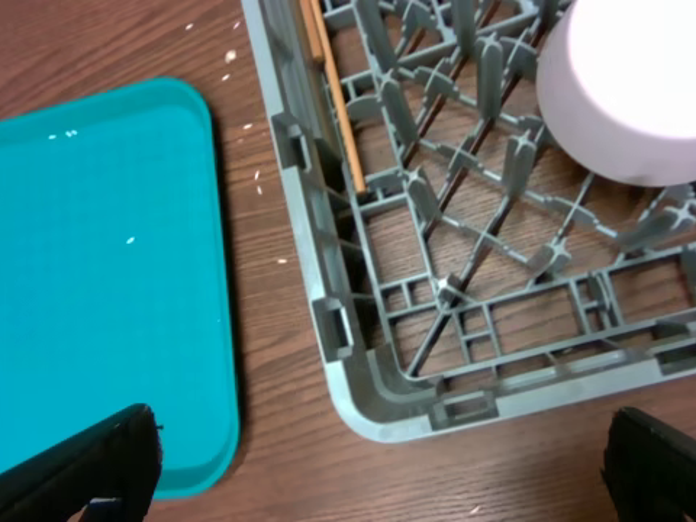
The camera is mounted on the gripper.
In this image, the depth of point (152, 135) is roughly 381 mm.
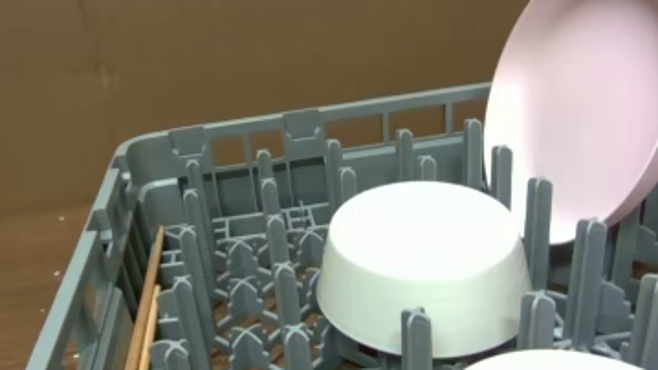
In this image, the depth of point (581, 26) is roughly 438 mm.
